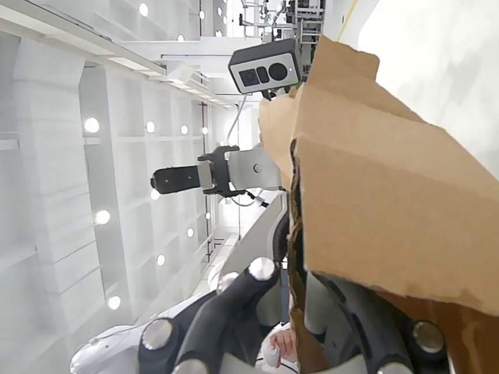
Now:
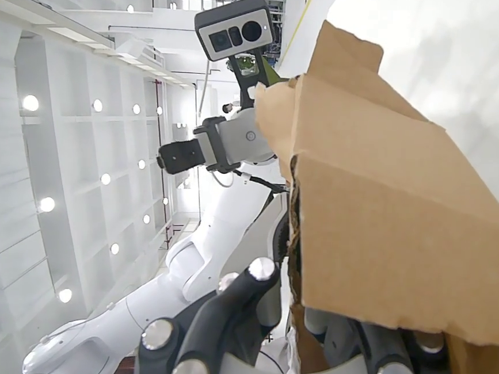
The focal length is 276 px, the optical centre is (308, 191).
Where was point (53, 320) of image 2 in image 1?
[102, 325]
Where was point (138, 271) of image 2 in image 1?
[181, 282]
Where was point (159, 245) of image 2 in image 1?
[200, 258]
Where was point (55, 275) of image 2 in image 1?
[106, 283]
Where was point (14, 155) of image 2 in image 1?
[76, 172]
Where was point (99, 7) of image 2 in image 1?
[153, 37]
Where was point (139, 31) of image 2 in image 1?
[188, 58]
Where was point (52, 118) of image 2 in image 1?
[110, 139]
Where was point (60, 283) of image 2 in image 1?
[111, 291]
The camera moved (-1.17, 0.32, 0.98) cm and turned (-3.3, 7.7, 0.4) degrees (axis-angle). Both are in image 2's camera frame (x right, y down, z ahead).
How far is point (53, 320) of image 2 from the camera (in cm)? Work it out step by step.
Same point in image 1: (102, 325)
Lens distortion: too large to triangulate
Estimated depth ≈ 372.7 cm
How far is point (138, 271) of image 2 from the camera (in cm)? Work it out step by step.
Same point in image 1: (181, 282)
Lens distortion: too large to triangulate
Estimated depth ≈ 553.4 cm
